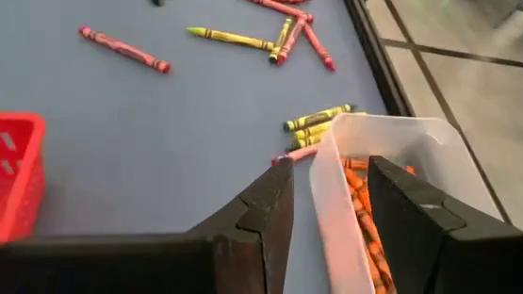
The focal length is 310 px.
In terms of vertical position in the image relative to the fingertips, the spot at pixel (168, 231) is further down.
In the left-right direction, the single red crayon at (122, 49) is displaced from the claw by 17.0 cm to the left.
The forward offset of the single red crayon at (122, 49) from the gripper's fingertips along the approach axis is 18.0 cm.
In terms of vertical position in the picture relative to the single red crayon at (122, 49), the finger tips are further down.
